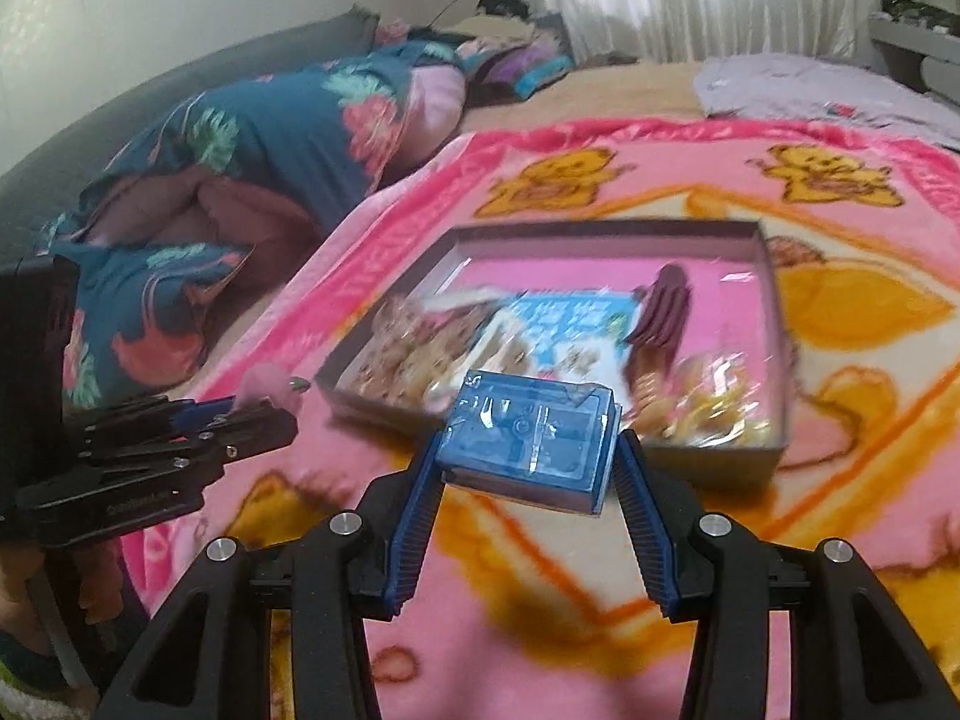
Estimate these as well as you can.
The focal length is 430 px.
grip width for the small blue case at (523, 438): 4.2cm.
deeper of the small blue case at (523, 438) and the lilac cloth at (845, 90): The lilac cloth.
